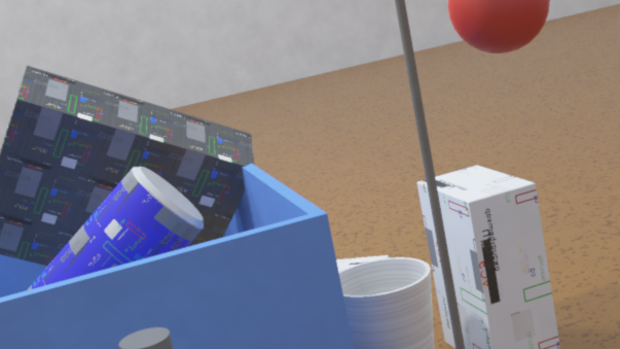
> Compared with the box at column 90, row 155, is the ball at column 499, row 2 closer to the camera? Return a boolean.
true
> Compared with the point at column 515, row 235, is the point at column 313, row 326 closer to the camera? Return a boolean.
true
> Compared with the point at column 185, row 213, is the cup at column 392, row 330 closer to the camera? Return a boolean.
false
> Can you measure the box at column 90, row 155 to the point at column 46, row 180?
Straight-line distance, the box at column 90, row 155 to the point at column 46, row 180: 4.6 centimeters.
